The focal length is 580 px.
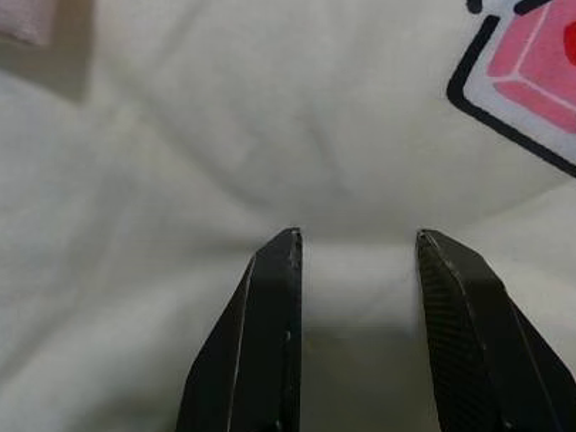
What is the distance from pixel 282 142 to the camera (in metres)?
0.105

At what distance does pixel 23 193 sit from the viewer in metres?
0.105

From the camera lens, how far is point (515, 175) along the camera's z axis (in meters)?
0.110

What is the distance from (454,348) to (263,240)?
1.65 inches

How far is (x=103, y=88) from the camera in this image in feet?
0.335

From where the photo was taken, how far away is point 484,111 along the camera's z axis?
10.7cm

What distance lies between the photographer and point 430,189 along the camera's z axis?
0.108m

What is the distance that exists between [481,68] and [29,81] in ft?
0.273

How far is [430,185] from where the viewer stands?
0.108 m

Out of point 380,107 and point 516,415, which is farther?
point 380,107

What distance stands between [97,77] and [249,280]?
0.150 feet

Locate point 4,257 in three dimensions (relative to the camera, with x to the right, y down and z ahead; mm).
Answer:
(-51, 7, 106)

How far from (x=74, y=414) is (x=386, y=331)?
0.060 meters

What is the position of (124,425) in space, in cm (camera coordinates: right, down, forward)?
(-3.1, 4.0, 11.3)

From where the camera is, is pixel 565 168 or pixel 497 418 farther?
pixel 565 168

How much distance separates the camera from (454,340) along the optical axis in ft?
0.286

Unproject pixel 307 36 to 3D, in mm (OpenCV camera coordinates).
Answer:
(4, -33, 101)

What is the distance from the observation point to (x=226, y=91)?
0.102 m

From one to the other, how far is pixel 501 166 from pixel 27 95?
0.089m

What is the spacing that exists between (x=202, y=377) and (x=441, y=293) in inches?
1.71
